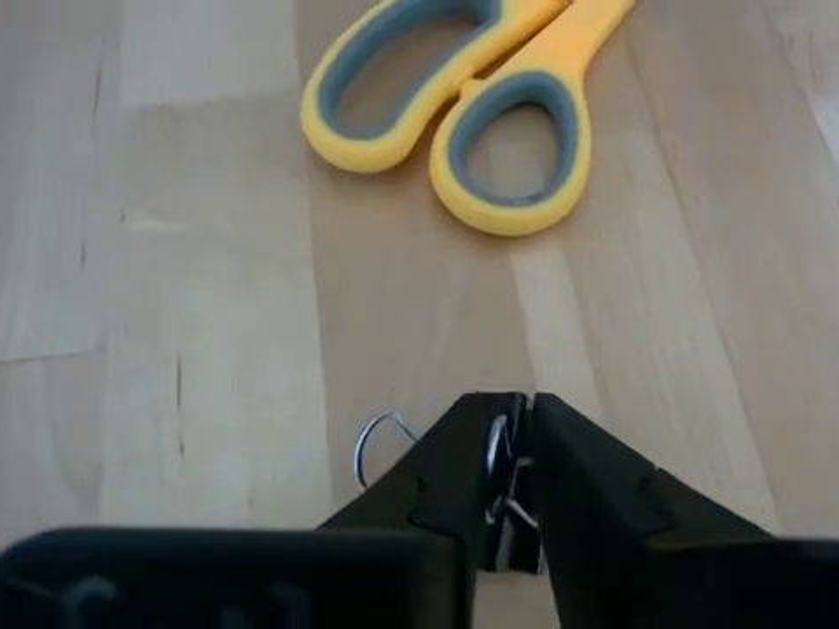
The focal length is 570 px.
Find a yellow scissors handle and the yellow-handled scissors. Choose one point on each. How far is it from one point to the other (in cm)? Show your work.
Yellow scissors handle: pixel (539, 77), depth ≈ 14.6 cm
Yellow-handled scissors: pixel (565, 27), depth ≈ 15.3 cm
Gap across the image ≈ 1.9 cm
Depth gap = 15.3 − 14.6 = 0.7 cm
Total distance = √(gap across the image² + depth gap²) = √(1.9² + 0.7²) = 2.0 cm
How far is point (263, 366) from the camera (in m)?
0.127
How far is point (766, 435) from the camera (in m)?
0.127
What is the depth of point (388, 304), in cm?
13.3
